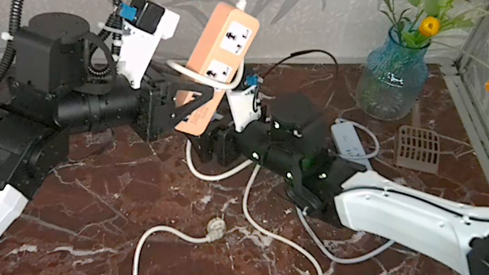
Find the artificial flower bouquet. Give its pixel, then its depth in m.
(420, 14), 1.025 m
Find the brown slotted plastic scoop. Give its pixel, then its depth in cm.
(419, 147), 105.1 cm
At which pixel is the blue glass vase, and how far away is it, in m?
(391, 81), 1.048 m
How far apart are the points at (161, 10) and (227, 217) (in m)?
0.54
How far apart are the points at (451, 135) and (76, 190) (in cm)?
78.5
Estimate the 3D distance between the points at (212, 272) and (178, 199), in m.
0.16
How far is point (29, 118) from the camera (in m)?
0.50
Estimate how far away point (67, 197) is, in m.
1.01
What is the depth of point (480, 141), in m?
1.12
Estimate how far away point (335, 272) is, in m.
0.91
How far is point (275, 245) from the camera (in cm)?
93.7
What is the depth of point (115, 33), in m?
0.54
